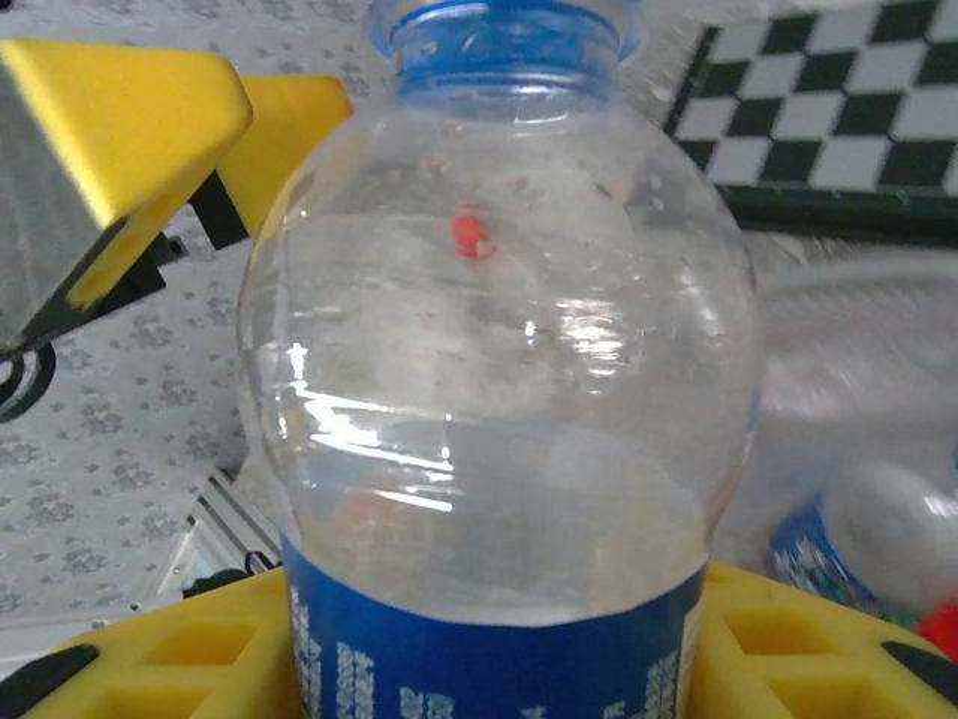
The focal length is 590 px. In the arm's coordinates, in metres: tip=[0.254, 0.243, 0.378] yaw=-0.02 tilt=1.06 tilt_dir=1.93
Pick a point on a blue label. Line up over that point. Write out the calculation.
Blue label: at (374, 659)
Where the gripper would land: (487, 581)
Offset right in the image ~ 0.007 m, ignoring height (the point only appears left of the landing spot because of the viewpoint)
Offset up in the image ~ -0.013 m
Image right, in the arm's axes = (cos(yaw), sin(yaw)) = (cos(-0.02), sin(-0.02)) = (1.000, -0.020)
Image up, in the arm's axes = (-sin(yaw), cos(yaw)) = (0.020, 1.000)
Move = offset right * image right + offset up * image up = 0.007 * (1.000, -0.020) + (-0.013) * (0.020, 1.000) = (0.007, -0.013) m
New position = tip + move = (0.254, 0.243) + (0.007, -0.013) = (0.261, 0.230) m
Distance to move = sqrt(0.007**2 + (-0.013)**2) = 0.015 m
Lined up before moving (within 0.02 m)? 0.015 < 0.02, so yes
